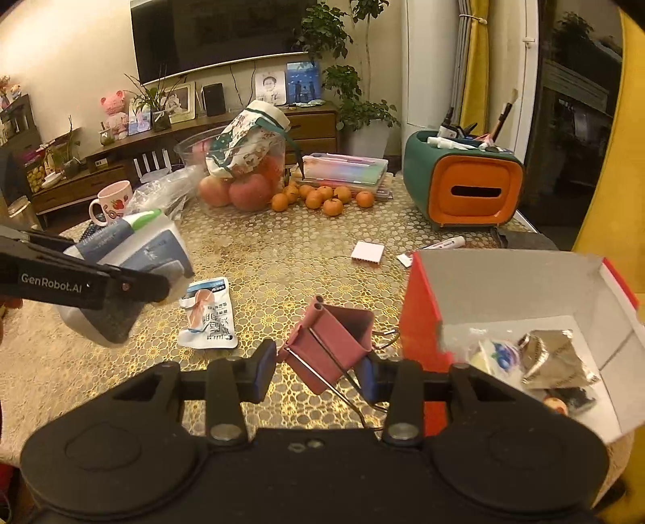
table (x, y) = column 282, row 262
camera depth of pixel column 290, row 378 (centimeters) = 29.3
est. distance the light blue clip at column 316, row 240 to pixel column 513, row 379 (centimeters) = not in view
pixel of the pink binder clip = column 331, row 342
